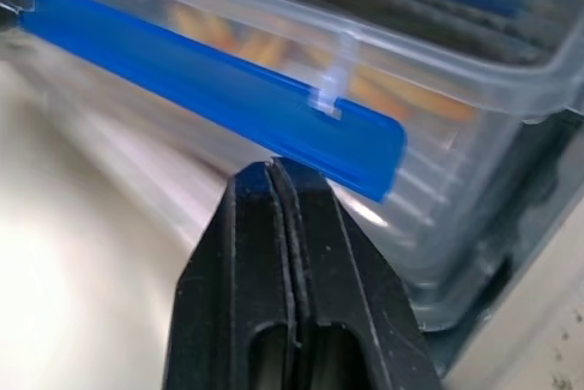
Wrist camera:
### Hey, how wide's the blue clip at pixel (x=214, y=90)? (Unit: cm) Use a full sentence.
The width of the blue clip at pixel (x=214, y=90) is 1.7 centimetres.

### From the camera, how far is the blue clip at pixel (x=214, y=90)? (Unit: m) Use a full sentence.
The blue clip at pixel (x=214, y=90) is at a depth of 0.120 metres.

